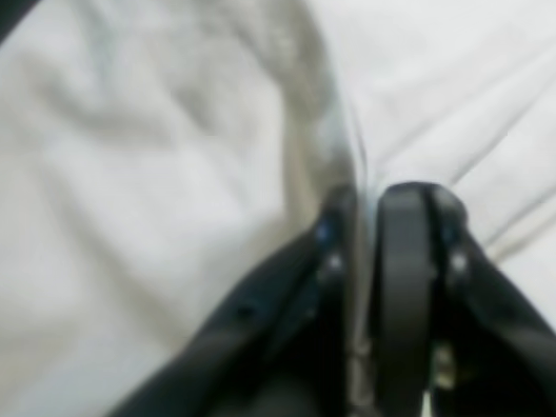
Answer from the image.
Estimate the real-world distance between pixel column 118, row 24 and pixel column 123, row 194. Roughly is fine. 4 cm.
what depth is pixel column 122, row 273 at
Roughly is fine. 14 cm.
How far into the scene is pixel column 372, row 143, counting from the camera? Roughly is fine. 16 cm.
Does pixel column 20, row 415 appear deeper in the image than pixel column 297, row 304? Yes.
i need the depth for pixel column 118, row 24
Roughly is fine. 16 cm.
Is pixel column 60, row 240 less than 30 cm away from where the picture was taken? Yes.
